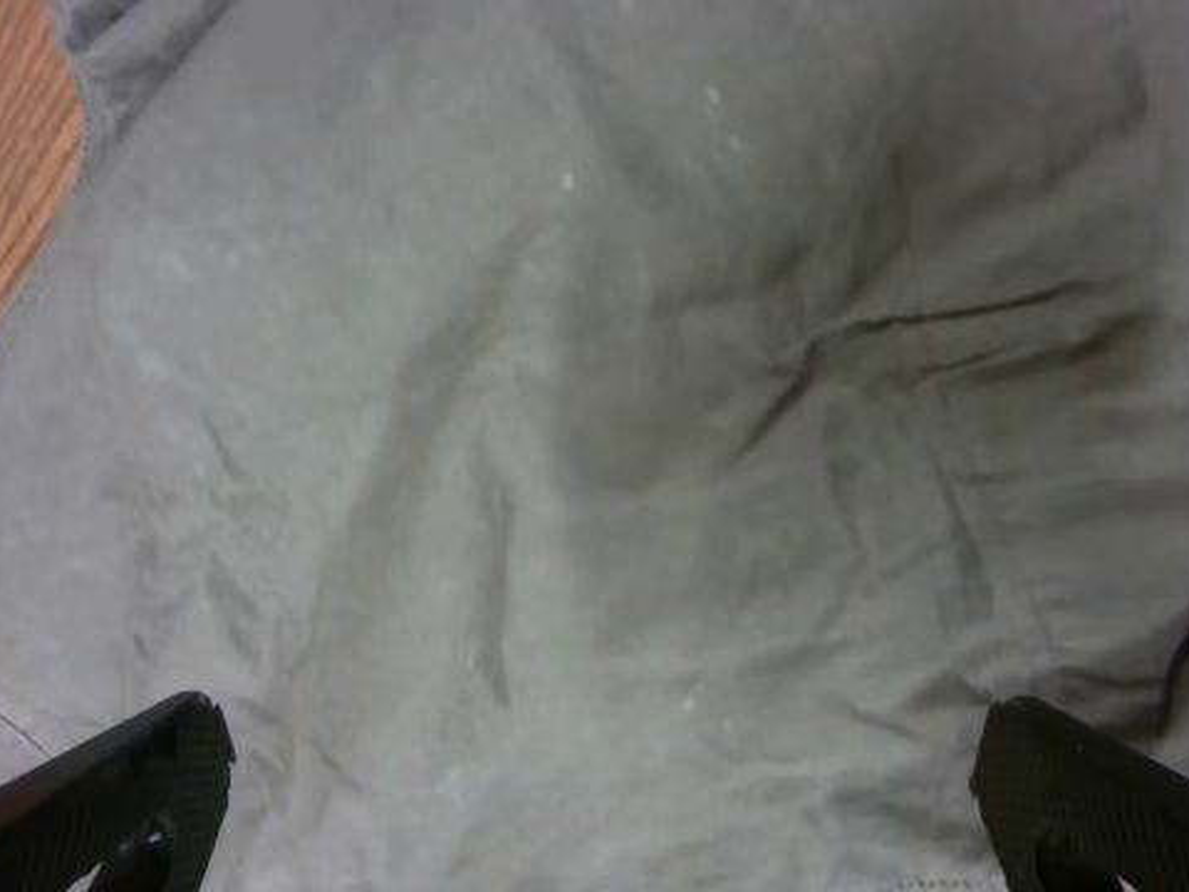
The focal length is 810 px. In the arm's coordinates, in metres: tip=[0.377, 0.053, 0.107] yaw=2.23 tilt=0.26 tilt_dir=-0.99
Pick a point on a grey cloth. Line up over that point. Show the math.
Grey cloth: pixel (635, 400)
Where the gripper would land: (728, 405)
Error right in the picture ≈ -0.023 m
Error up in the picture ≈ -0.001 m
Picture right, in the arm's axes = (cos(yaw), sin(yaw)) = (cos(2.23), sin(2.23)) = (-0.612, 0.790)
Picture up, in the arm's axes = (-sin(yaw), cos(yaw)) = (-0.790, -0.612)
Move = error right × picture right + error up × picture up = -0.023 × (-0.612, 0.790) + (-0.001) × (-0.790, -0.612) = (0.015, -0.018) m
Goal = tip + move = (0.377, 0.053) + (0.015, -0.018) = (0.392, 0.035) m
Length of the move = √(0.015² + (-0.018)²) = 0.023 m
Lined up to begin with (within 0.02 m)? 0.023 ≥ 0.02, so no
